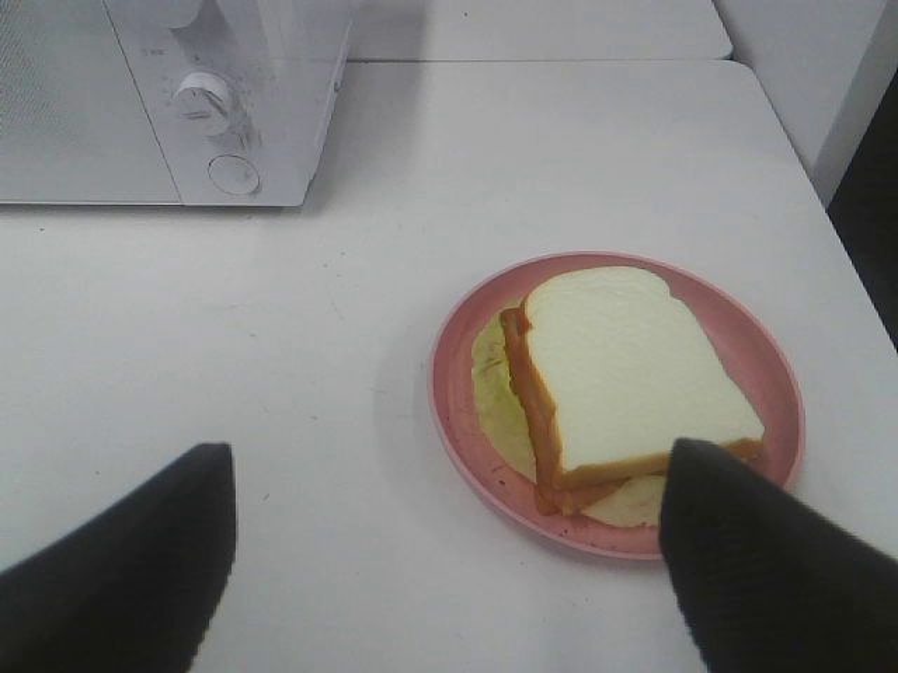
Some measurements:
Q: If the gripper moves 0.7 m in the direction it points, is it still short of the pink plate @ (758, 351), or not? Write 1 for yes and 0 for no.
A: 0
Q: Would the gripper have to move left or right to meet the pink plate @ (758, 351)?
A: right
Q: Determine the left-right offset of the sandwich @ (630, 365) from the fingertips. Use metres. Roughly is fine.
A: right: 0.10
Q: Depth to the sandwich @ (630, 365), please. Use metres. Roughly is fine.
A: 0.39
